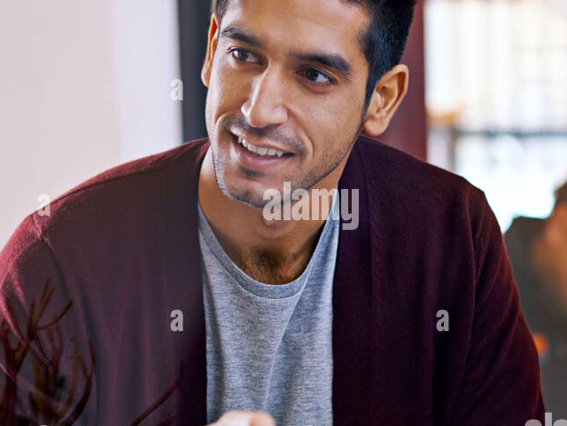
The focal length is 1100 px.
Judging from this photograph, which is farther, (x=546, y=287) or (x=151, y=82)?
(x=546, y=287)

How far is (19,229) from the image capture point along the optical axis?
53.7 inches

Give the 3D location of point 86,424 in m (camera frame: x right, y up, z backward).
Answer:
(-0.24, -0.26, -1.35)

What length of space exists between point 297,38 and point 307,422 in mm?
449

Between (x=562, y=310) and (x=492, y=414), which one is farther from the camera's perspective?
(x=562, y=310)

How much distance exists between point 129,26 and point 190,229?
0.27 meters

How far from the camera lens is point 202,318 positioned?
4.32ft

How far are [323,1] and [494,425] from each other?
552 millimetres

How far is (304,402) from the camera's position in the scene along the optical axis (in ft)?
4.27

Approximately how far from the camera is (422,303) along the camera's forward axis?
4.30 feet

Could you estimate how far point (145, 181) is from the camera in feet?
4.40

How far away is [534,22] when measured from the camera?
1.55 m

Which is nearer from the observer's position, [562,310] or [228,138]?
[228,138]

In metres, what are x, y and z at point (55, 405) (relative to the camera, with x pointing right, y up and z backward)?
(-0.28, -0.24, -1.35)

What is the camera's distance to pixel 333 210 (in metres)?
1.33

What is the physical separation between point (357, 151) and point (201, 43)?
0.76 ft

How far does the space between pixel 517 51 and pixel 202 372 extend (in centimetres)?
65

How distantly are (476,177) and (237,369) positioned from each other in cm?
41

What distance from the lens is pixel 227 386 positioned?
131cm

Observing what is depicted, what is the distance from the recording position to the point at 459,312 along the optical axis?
1.31 metres

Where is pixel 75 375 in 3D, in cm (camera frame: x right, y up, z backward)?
(-26, -20, -135)
